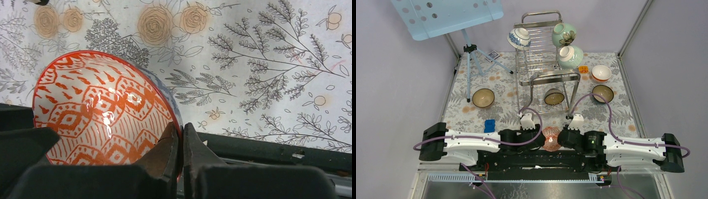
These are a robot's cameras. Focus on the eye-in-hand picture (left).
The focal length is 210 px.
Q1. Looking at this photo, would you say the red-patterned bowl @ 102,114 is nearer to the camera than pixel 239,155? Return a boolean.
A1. True

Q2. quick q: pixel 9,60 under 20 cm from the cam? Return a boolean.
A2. False

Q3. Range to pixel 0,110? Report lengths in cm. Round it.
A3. 17 cm from the camera.

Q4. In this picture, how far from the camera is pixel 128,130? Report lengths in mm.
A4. Looks like 192 mm.

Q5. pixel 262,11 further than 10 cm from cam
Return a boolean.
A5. True

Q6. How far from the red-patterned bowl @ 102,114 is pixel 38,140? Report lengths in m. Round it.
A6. ~0.06 m

